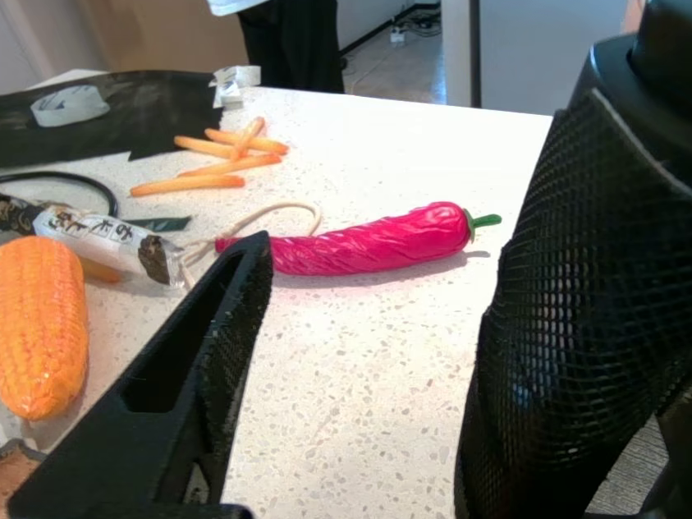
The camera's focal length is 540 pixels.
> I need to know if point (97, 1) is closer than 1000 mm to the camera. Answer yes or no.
no
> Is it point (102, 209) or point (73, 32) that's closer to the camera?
point (102, 209)
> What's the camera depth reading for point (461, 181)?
393 mm
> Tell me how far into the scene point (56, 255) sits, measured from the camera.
329 mm
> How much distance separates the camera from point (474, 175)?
397 mm
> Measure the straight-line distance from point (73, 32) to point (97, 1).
118 mm
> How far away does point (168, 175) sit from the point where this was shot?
472 mm
